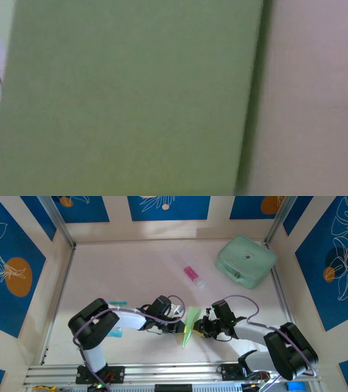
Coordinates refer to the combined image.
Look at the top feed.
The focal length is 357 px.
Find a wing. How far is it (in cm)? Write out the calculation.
Location: (131, 72)
Edge pixels: (9, 48), (249, 86)
Apparent span = sqrt((249 - 9)^2 + (86 - 48)^2) = 243 px
Actual span: about 4.9 cm
Distance from the camera = focal length * actual span / apparent span = 357 * 4.9 / 243 = 7.2 cm
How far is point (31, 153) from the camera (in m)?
0.072
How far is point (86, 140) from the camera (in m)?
0.075
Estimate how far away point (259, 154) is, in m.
0.090
